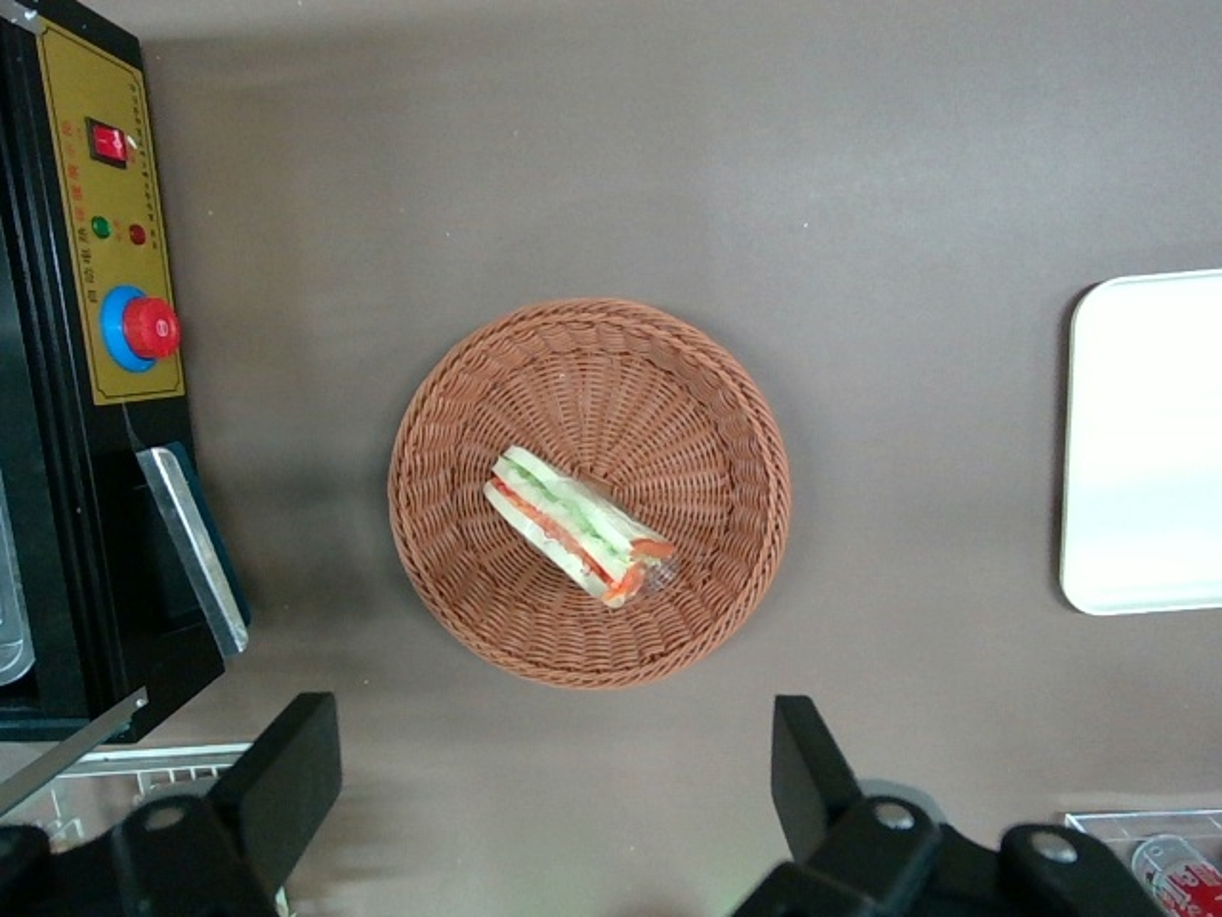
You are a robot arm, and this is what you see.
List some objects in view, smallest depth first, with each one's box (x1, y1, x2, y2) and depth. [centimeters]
clear plastic container: [0, 474, 34, 686]; 47.1 cm
wrapped sandwich: [483, 447, 674, 608]; 48.3 cm
brown wicker basket: [388, 300, 790, 688]; 56.3 cm
white tray: [1062, 271, 1222, 615]; 57.7 cm
clear plastic container: [1065, 808, 1222, 864]; 64.0 cm

